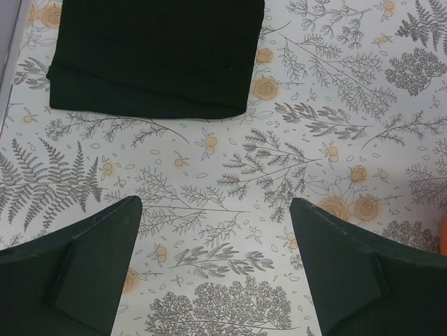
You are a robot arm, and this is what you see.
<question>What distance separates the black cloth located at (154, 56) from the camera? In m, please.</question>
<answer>About 0.296 metres.</answer>
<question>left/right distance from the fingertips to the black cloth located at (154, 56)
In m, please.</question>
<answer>0.069 metres left, roughly.</answer>
